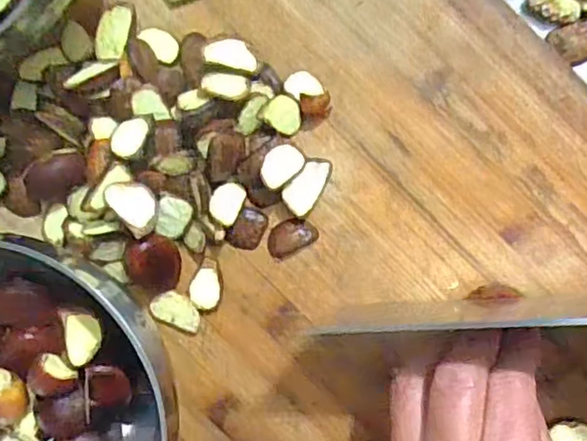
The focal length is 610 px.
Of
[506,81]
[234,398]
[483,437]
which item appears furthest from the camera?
[234,398]

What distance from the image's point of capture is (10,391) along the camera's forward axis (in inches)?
10.86

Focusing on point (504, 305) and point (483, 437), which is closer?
point (483, 437)

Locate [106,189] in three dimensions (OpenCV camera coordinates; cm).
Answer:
(-8.4, -1.4, 27.5)

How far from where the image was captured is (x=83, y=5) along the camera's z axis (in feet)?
0.961

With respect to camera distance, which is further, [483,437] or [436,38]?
[436,38]

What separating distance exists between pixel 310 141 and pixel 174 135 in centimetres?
6.3

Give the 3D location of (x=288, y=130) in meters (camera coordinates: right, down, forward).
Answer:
(-0.002, -0.042, 0.285)

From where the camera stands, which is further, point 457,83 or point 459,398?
point 457,83

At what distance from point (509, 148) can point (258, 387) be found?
0.555 ft

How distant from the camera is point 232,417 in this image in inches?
12.30

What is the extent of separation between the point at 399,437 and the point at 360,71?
0.162m

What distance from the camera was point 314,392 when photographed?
30.4 cm

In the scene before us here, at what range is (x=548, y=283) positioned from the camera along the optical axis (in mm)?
282

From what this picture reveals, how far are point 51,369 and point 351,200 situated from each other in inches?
6.23

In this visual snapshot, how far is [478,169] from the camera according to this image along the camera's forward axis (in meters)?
0.282

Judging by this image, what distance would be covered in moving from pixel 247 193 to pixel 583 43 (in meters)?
0.173

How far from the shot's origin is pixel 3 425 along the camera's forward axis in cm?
28.9

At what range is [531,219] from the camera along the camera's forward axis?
11.07 inches

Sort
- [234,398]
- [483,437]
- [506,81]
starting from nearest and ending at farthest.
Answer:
[483,437] → [506,81] → [234,398]

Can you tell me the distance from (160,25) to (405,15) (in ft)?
0.376

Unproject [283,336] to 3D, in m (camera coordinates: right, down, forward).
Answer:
(-0.005, 0.058, 0.302)

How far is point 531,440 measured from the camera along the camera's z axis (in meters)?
0.217
